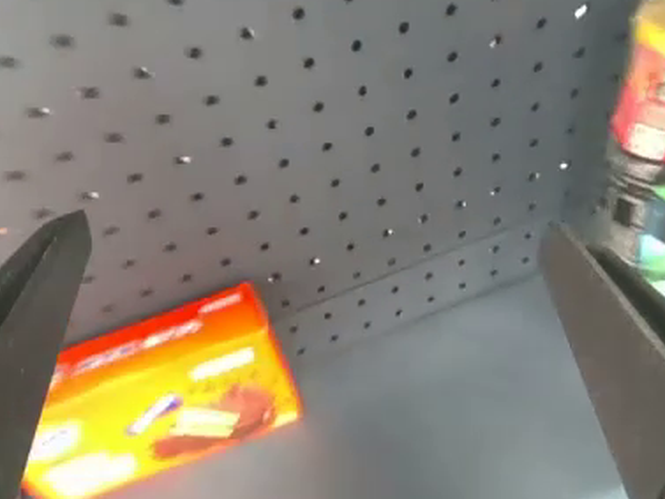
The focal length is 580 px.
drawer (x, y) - no drawer in view
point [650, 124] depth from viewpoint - 289 millimeters
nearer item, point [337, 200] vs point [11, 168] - point [11, 168]
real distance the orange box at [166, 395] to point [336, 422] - 111 millimeters
